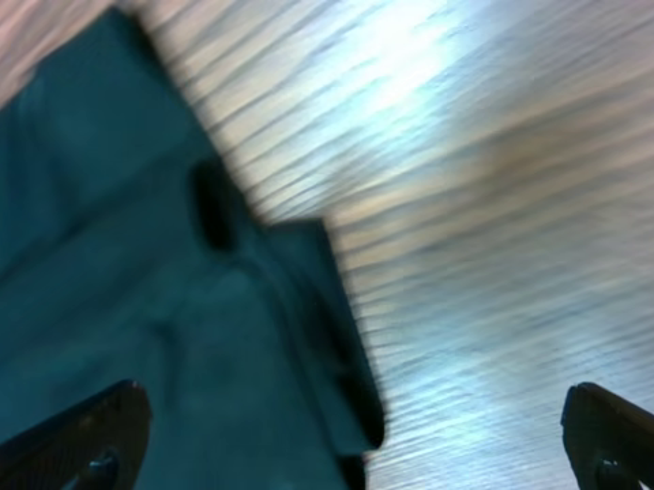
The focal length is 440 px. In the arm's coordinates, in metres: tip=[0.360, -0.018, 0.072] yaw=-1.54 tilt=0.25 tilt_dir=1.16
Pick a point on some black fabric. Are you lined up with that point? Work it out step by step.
Black fabric: at (109, 274)
Where the gripper would land: (404, 268)
Gap right in the picture ≈ -0.136 m
Gap up in the picture ≈ -0.015 m
Picture right, in the arm's axes = (cos(yaw), sin(yaw)) = (cos(-1.54), sin(-1.54)) = (0.031, -1.000)
Picture up, in the arm's axes = (-sin(yaw), cos(yaw)) = (1.000, 0.031)
Move = gap right × picture right + gap up × picture up = -0.136 × (0.031, -1.000) + (-0.015) × (1.000, 0.031) = (-0.019, 0.136) m
Target = tip + move = (0.360, -0.018) + (-0.019, 0.136) = (0.341, 0.118) m
Distance to move = √((-0.019)² + 0.136²) = 0.137 m
Lined up (within 0.02 m)? 0.137 ≥ 0.02, so no
